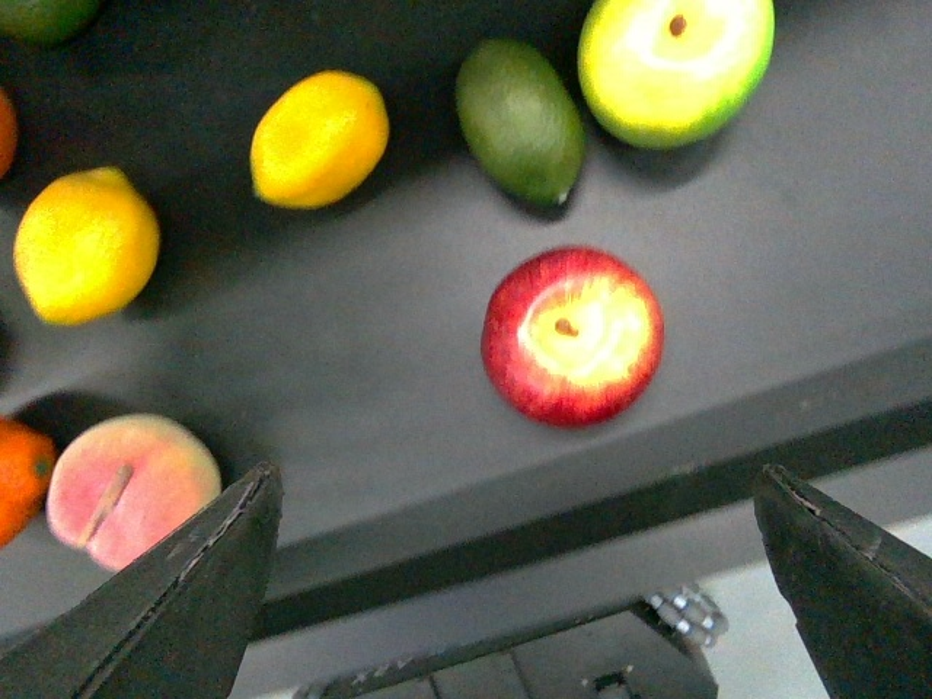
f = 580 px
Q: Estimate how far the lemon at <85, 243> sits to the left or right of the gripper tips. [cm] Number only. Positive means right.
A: -21.8
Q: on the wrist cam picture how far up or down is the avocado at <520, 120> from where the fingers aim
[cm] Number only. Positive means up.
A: 3.0
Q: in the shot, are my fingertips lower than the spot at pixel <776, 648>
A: No.
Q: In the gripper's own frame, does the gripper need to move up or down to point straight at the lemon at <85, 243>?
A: down
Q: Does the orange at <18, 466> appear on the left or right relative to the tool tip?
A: left
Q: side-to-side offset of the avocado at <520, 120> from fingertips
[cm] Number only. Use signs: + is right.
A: 1.7
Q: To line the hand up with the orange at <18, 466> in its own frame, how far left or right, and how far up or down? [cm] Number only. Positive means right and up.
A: (-26.9, -15.3)
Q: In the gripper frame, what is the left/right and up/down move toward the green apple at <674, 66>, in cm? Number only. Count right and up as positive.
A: (8.3, 5.4)
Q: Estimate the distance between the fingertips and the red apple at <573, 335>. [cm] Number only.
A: 15.9
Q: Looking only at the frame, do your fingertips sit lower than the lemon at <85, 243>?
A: Yes.
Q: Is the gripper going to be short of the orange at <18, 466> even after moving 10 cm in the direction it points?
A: Yes.
